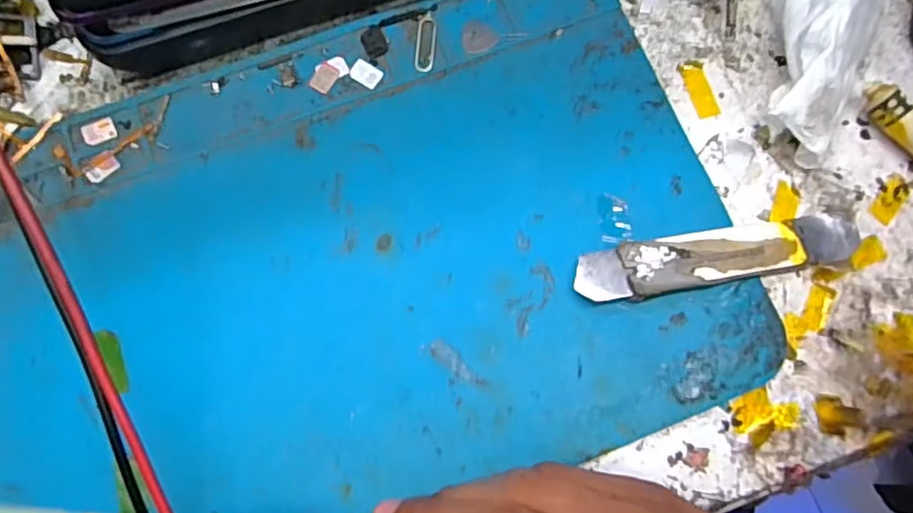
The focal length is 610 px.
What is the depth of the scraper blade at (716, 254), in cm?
24.0
